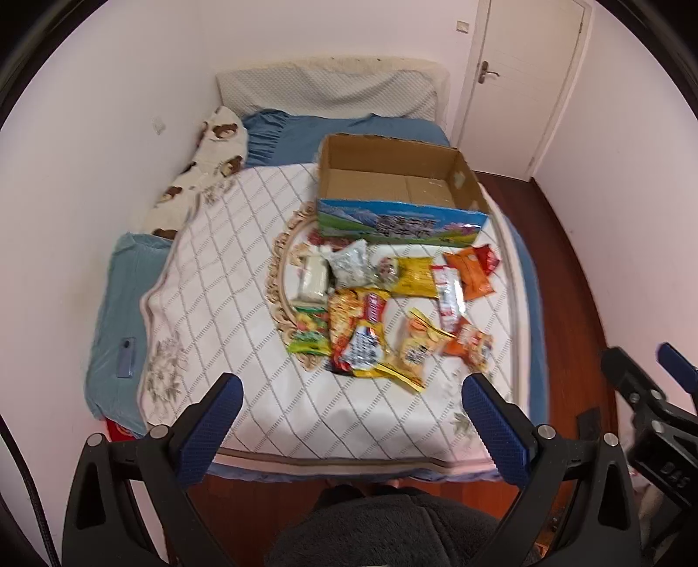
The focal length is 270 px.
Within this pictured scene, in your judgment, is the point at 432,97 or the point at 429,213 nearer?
the point at 429,213

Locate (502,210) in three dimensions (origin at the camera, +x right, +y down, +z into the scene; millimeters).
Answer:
(1094, -614, 1626)

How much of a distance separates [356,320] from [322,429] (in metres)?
0.160

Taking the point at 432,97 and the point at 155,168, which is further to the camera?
the point at 432,97

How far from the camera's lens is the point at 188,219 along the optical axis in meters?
0.464

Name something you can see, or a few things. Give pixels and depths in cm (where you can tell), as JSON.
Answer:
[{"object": "box", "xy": [397, 196]}, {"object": "phone", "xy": [127, 358], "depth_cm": 58.1}, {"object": "dark sleeve", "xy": [384, 532]}]

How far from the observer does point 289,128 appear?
1261 millimetres

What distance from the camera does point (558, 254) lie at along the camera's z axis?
1464mm

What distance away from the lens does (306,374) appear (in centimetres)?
34.8

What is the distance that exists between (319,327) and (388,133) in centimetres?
128.3

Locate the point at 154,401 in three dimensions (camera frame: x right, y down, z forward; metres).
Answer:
(-0.351, 0.190, 0.361)

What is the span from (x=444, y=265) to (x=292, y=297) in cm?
23.2

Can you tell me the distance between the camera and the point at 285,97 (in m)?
1.314

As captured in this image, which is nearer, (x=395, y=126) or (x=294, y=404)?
(x=294, y=404)

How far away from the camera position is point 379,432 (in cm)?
31.7

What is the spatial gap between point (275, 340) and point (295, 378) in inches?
2.32

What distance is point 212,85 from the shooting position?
3.822 feet

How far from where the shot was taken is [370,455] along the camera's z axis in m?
0.332
